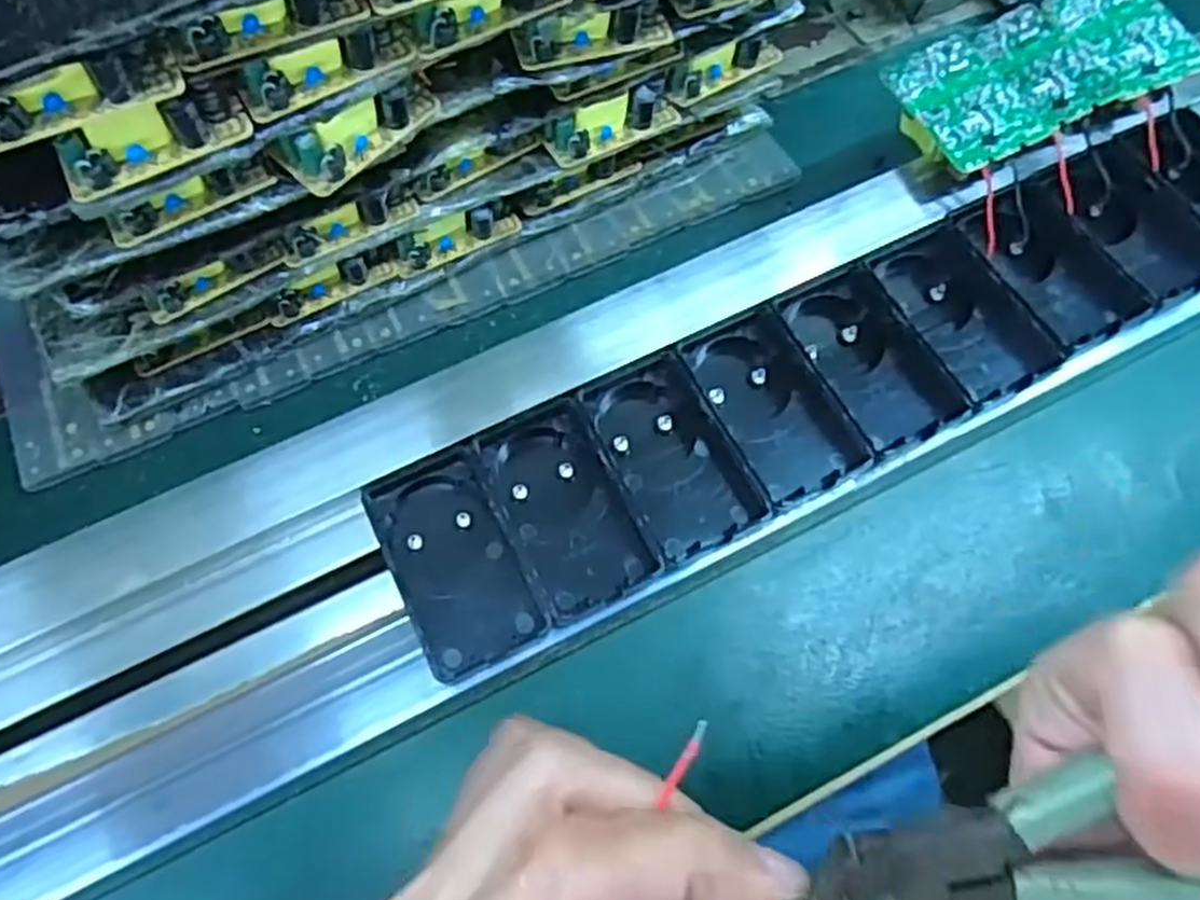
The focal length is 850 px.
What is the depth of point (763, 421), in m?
0.31
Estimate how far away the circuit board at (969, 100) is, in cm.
36.5
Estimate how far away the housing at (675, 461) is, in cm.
31.4
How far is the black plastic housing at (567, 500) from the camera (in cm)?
30.6
